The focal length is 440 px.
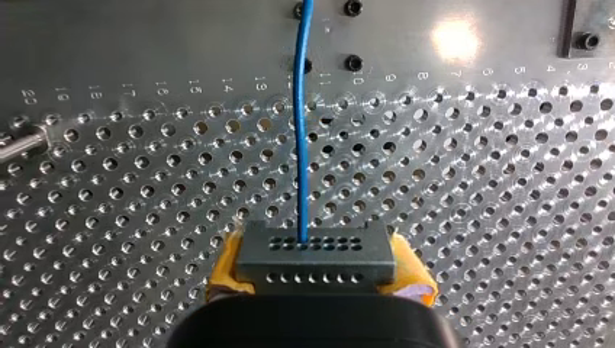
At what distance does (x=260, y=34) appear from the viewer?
25.8 centimetres

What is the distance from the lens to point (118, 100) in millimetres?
268

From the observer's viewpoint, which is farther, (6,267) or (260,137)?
(6,267)

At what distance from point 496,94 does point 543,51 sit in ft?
0.119

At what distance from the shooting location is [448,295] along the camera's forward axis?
32.7cm

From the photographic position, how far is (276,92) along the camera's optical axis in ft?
0.886

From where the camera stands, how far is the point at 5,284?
307 millimetres

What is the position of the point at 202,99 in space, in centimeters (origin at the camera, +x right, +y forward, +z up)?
(-6.6, 27.0, 5.4)

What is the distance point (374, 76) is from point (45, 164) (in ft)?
0.712

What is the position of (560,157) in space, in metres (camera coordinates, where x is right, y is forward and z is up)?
(0.168, 0.293, 0.019)

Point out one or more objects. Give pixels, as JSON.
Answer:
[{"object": "blue cable", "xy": [302, 137]}, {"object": "black connector", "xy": [316, 254]}]

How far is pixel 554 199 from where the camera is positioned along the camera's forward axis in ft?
0.996

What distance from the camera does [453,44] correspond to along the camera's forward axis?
0.265 meters

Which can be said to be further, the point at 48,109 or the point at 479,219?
the point at 479,219

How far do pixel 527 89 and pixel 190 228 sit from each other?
23.7cm

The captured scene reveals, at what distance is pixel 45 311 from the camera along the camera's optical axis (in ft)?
1.039
